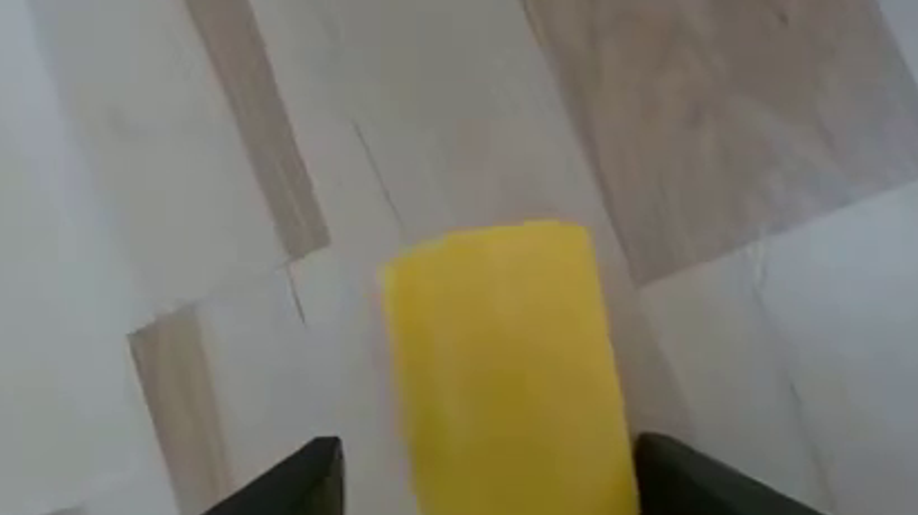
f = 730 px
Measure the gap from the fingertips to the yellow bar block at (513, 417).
0.025 metres

